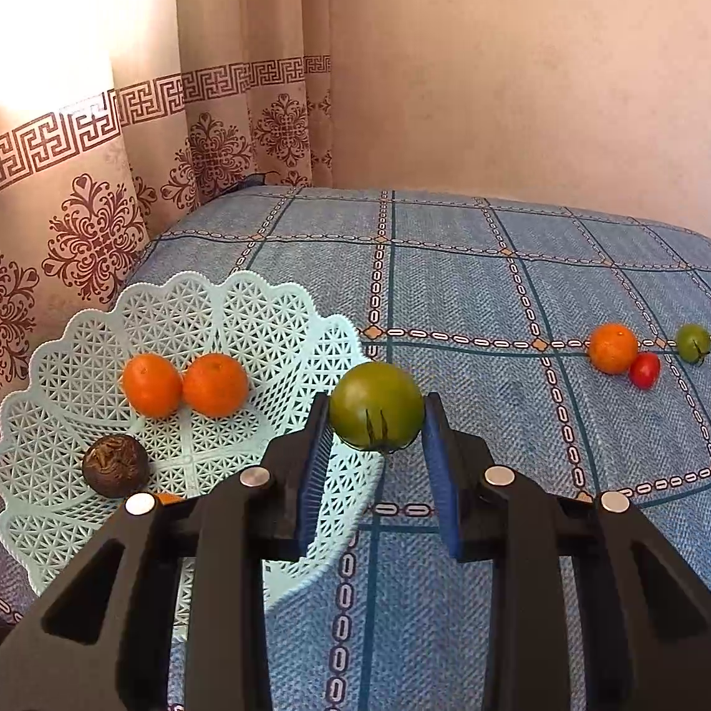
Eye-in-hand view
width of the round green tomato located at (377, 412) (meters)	0.027
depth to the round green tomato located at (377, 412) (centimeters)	10.3
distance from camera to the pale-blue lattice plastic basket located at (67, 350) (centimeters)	18.6
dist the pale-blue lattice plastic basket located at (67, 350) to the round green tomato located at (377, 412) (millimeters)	212
